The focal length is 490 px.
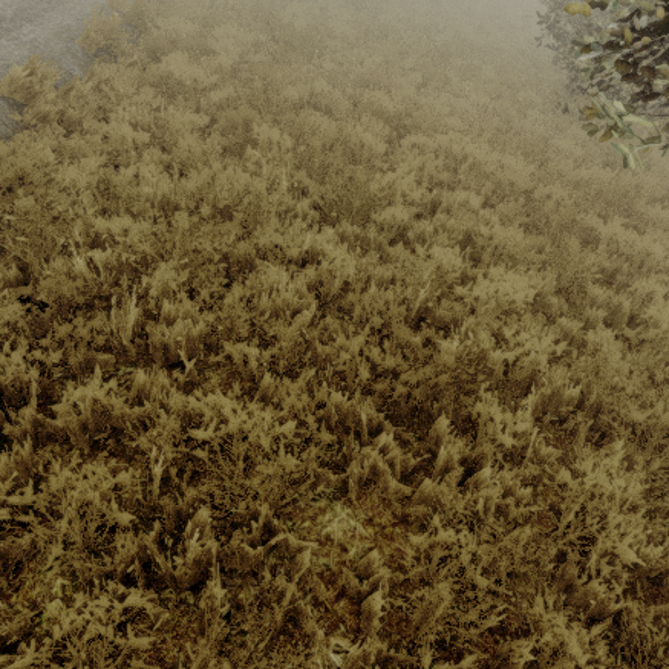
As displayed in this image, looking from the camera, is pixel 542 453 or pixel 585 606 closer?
pixel 585 606

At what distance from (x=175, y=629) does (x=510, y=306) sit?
10.6 ft

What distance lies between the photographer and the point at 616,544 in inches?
109

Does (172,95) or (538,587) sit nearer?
(538,587)

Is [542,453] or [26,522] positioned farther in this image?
[542,453]

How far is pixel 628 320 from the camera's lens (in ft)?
16.1

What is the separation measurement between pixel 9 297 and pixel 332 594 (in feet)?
10.4

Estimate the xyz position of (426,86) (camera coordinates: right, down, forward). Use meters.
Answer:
(1.94, -5.24, 9.61)

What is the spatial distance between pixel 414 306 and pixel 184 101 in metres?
4.88

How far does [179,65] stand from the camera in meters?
7.28

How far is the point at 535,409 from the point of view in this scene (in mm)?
3786

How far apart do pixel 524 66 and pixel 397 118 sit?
22.8 feet

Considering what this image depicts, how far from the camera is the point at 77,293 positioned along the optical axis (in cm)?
380

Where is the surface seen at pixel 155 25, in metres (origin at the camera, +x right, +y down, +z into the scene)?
(-3.64, -6.34, 9.59)

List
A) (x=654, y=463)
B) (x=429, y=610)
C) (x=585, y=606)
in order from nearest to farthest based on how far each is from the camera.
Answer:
(x=429, y=610) → (x=585, y=606) → (x=654, y=463)

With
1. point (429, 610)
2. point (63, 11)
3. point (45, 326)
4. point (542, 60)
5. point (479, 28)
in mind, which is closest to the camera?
point (429, 610)

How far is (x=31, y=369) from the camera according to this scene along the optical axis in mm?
3204

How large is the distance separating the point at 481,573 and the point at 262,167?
473 cm

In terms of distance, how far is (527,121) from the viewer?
8.24m

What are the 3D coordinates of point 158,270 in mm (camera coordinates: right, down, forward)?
(-1401, -543, 4031)

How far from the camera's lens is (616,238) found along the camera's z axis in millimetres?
5513

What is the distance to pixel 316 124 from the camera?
6.75 metres

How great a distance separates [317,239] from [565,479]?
3029mm
